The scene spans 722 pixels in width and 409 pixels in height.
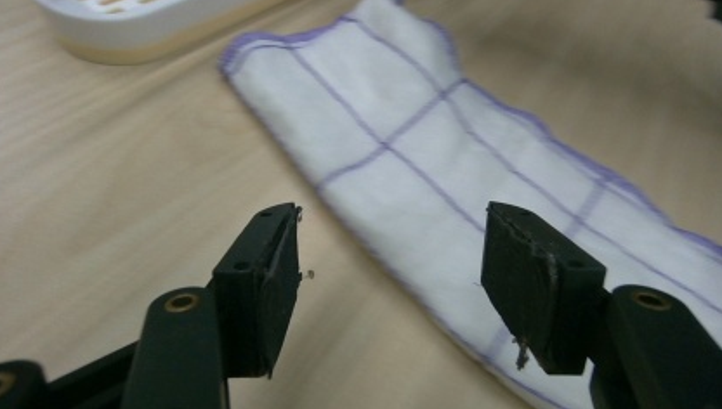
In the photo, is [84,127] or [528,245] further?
[84,127]

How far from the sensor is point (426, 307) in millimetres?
152

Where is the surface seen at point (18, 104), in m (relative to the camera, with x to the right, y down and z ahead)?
(-0.151, -0.044, 0.165)

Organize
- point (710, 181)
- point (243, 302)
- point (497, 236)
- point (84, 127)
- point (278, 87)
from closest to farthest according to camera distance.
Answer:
1. point (243, 302)
2. point (497, 236)
3. point (84, 127)
4. point (278, 87)
5. point (710, 181)

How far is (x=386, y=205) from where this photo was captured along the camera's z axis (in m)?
0.174

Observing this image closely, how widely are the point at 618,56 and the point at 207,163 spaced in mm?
303

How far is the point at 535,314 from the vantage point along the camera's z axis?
0.076 meters

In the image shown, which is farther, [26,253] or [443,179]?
[443,179]

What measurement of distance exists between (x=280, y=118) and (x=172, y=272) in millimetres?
89

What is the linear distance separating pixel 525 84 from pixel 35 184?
0.262m

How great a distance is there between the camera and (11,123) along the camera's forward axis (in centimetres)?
15.9

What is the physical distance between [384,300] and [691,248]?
0.540 ft

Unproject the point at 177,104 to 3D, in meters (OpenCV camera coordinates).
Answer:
(-0.088, -0.048, 0.181)

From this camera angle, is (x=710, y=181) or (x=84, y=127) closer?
(x=84, y=127)

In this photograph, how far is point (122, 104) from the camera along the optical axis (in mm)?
175

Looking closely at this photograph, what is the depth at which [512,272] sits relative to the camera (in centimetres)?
8.6

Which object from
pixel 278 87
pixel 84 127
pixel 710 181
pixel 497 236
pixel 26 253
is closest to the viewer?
pixel 497 236

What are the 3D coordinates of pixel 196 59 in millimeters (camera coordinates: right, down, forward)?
(-87, -77, 199)

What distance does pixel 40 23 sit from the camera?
19.2cm

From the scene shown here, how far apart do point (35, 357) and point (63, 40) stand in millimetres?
145

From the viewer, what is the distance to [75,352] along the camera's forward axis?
0.122m

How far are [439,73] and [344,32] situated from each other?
63mm

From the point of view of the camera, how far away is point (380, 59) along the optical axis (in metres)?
0.220
